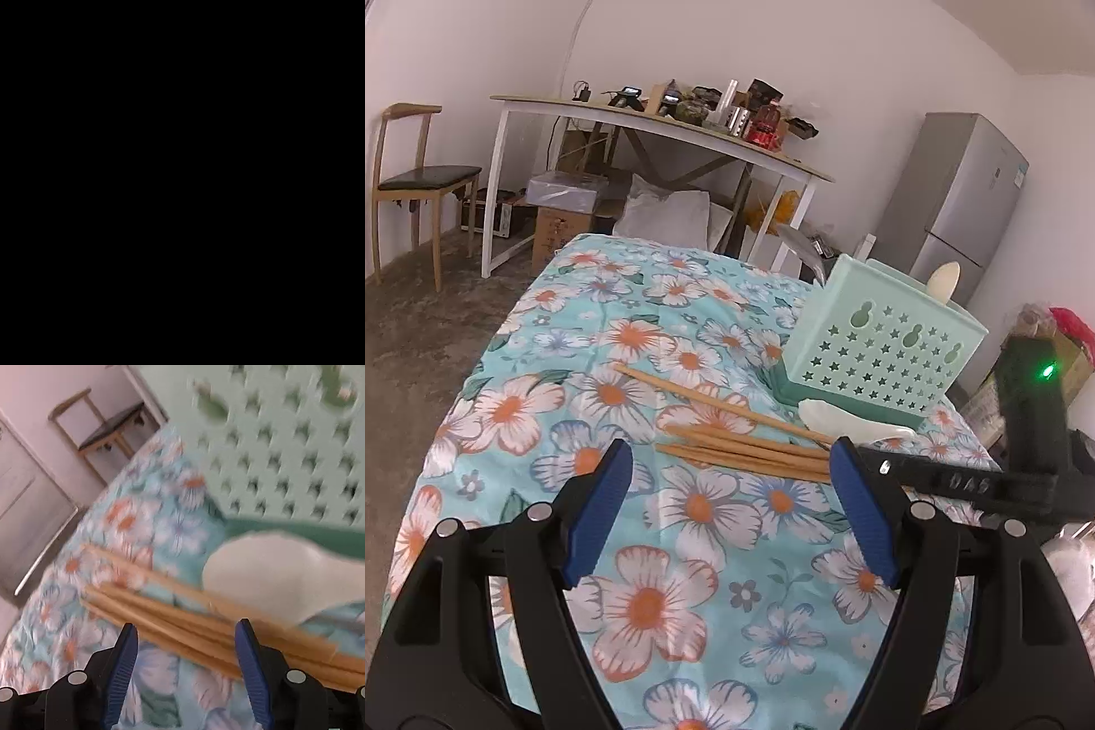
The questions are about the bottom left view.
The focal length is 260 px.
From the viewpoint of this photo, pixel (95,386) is 1485 mm away.
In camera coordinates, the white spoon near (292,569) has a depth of 144 mm.
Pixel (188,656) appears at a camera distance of 133 mm.
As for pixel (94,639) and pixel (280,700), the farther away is pixel (94,639).
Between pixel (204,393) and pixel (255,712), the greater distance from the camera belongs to pixel (204,393).
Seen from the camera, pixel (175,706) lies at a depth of 120 mm.
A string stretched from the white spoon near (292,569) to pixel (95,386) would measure 1883 mm.
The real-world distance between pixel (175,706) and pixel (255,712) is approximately 63 mm.
